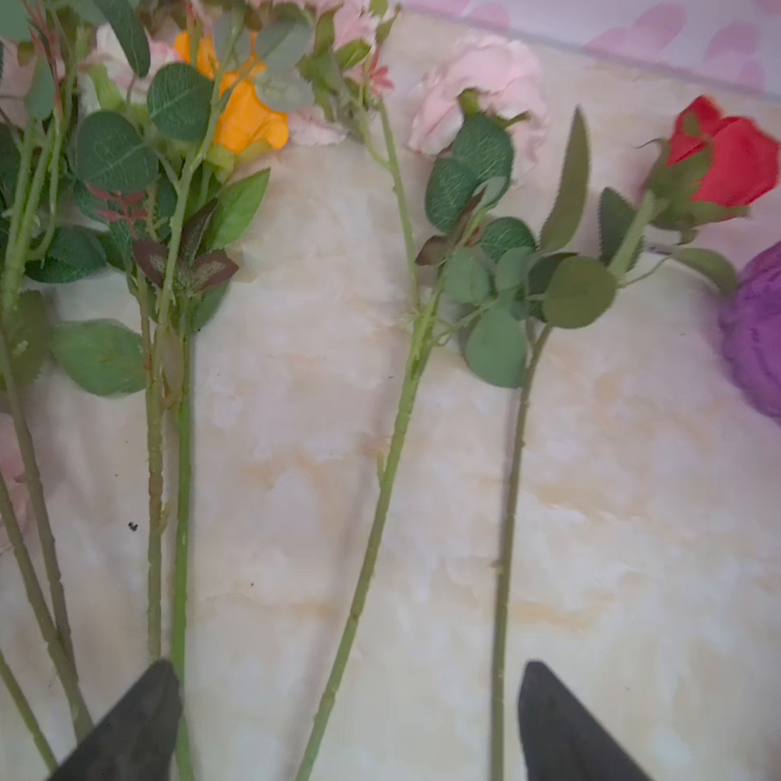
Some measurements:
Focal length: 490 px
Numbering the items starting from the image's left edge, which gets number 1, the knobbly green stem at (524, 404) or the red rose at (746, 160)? the knobbly green stem
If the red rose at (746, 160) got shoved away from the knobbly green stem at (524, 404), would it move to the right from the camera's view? yes
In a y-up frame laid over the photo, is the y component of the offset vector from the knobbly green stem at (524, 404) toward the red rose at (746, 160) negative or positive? positive
